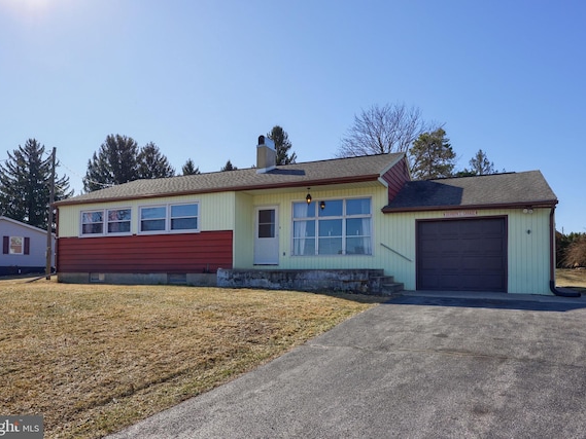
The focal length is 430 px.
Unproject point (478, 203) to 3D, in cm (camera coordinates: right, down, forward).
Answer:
(473, -42, 1091)

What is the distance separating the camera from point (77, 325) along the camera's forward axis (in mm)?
6169

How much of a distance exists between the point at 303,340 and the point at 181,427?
262 centimetres

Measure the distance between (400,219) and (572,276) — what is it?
1258cm

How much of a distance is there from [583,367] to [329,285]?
6.55m

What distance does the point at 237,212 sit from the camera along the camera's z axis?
42.2 feet

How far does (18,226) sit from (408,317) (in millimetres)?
27694

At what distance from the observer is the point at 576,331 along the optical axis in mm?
5874

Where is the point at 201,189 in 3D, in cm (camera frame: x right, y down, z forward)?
(-277, -90, 1312)

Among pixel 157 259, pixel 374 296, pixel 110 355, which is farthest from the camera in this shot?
pixel 157 259

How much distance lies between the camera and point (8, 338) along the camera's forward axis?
552cm

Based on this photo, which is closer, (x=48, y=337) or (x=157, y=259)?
(x=48, y=337)

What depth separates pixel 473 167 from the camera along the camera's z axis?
150 feet

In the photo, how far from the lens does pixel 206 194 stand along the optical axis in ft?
43.5

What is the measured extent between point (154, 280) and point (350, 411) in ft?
36.6

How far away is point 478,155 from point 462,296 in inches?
1603

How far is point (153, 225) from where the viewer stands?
549 inches

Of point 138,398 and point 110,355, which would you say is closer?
point 138,398

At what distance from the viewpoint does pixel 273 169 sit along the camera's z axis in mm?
14728

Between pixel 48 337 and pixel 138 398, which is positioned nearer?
pixel 138 398

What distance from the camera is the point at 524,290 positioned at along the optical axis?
10448mm

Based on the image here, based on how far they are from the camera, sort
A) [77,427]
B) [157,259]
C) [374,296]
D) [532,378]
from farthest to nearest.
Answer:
[157,259] → [374,296] → [532,378] → [77,427]

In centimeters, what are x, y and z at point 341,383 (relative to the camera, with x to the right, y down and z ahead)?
(46, 157, 410)
